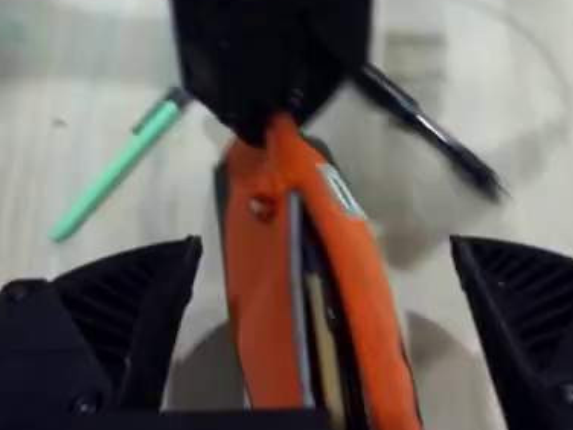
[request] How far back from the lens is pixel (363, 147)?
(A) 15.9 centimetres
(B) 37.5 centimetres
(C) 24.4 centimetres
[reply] B
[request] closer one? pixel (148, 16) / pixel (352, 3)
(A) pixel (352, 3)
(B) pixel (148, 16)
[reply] A
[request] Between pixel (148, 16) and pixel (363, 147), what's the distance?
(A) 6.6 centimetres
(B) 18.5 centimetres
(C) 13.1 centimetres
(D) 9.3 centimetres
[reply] B
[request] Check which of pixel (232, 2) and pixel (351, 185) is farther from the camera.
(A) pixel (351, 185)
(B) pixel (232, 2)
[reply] A
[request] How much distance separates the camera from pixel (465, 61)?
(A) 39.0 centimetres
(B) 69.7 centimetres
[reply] A
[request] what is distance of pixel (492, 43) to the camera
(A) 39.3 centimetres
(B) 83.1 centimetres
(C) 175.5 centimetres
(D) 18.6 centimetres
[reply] A
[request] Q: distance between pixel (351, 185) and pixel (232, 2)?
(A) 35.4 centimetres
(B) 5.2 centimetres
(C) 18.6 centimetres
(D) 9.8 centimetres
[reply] C
